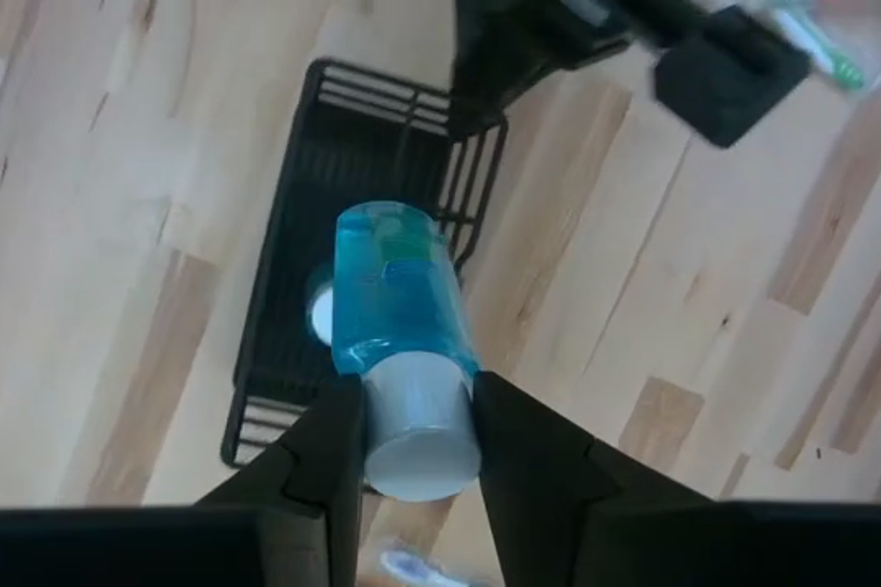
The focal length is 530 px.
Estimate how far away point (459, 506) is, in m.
0.33
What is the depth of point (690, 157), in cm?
31.1
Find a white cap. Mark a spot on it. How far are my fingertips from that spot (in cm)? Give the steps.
Where the fingertips would meet: at (422, 391), depth: about 11.0 cm
White cap: at (423, 450), depth: about 9.4 cm
Forward = object depth - fingertip depth = 9.4 - 11.0 = -1.6 cm
Right of the fingertips: about -0.1 cm
Down from the fingertips: about 0.8 cm
Distance = sqrt(forward^2 + right^2 + down^2) = sqrt((-1.6)^2 + (-0.1)^2 + 0.8^2) = 1.8 cm
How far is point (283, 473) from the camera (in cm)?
6.5
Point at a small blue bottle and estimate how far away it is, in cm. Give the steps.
Position in the image: (400, 344)
Opposite edges: (337, 368), (468, 333)
Size in the image = sqrt((468 - 337)^2 + (368 - 333)^2) = 136 px
Real size: about 3.0 cm
Depth = focal length * real size / size in the image = 530 * 3.0 / 136 = 11.7 cm
